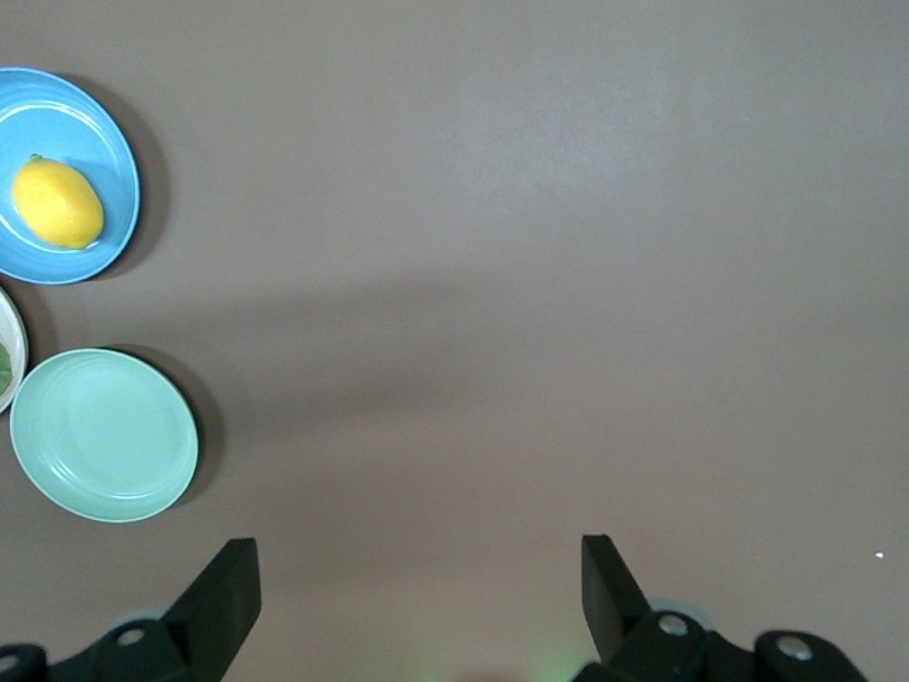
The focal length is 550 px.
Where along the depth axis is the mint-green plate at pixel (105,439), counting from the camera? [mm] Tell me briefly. The depth of the mint-green plate at pixel (105,439) is 596 mm.
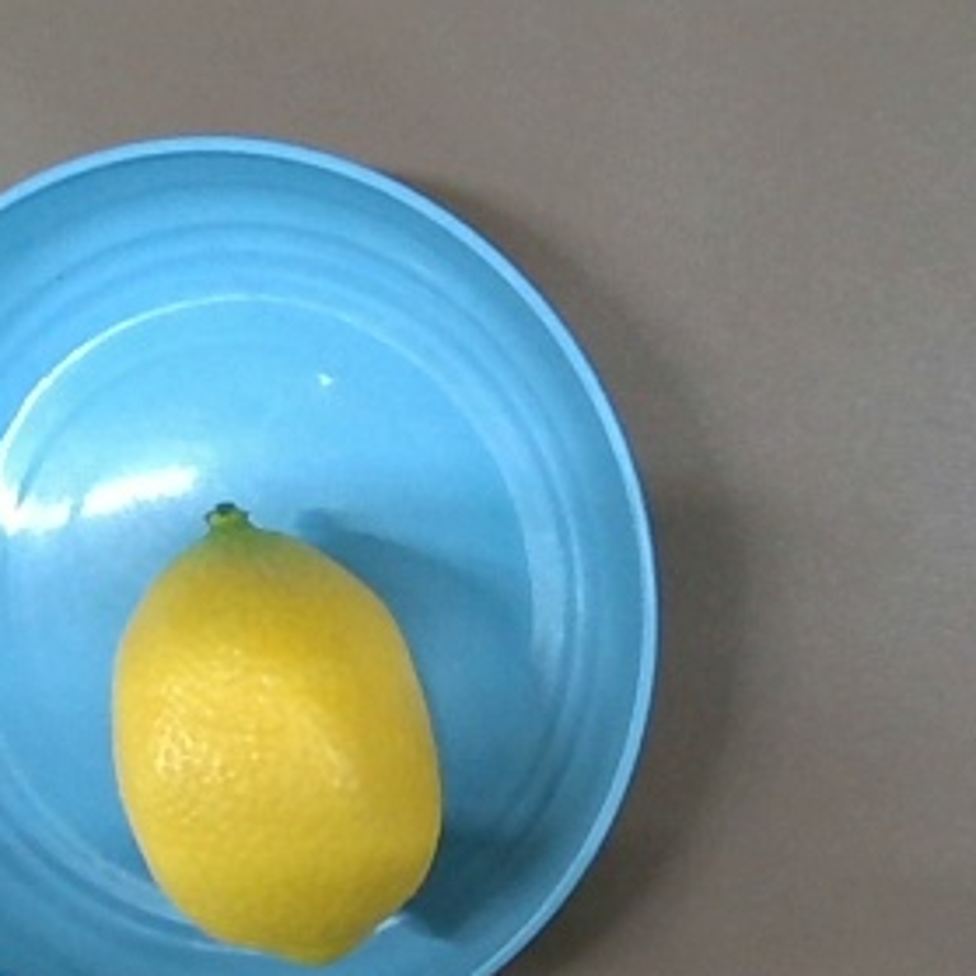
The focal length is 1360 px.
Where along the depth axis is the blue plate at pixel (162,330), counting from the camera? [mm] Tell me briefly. The depth of the blue plate at pixel (162,330) is 305 mm.
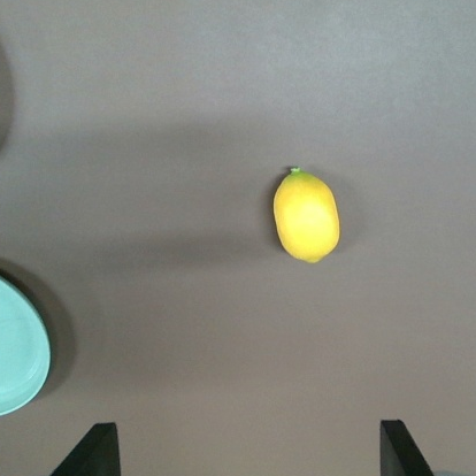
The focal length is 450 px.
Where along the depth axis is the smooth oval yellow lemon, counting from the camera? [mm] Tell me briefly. The depth of the smooth oval yellow lemon is 400 mm.
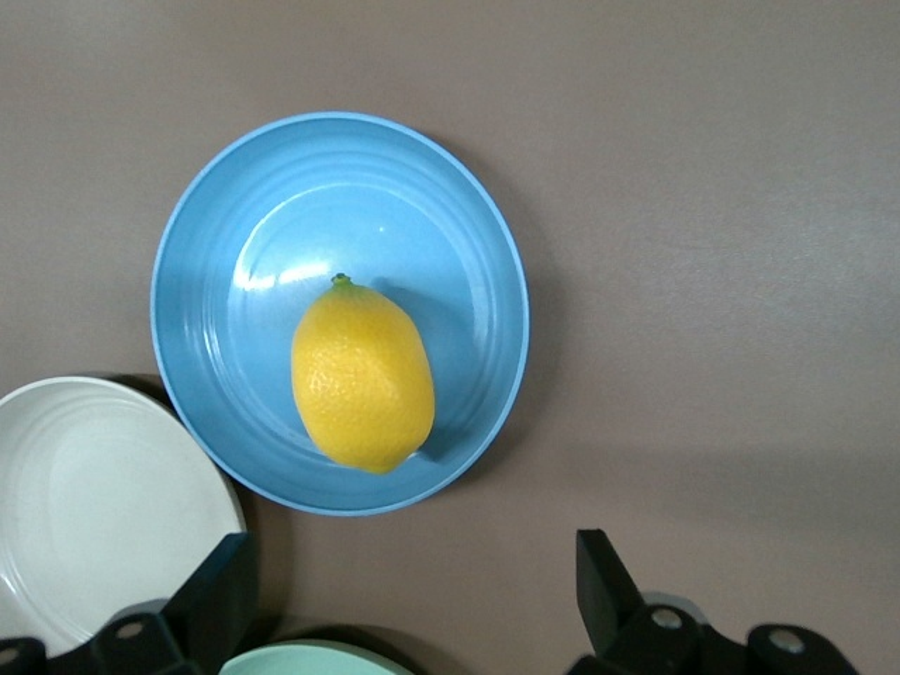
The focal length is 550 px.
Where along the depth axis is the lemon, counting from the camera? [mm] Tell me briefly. The depth of the lemon is 225 mm.
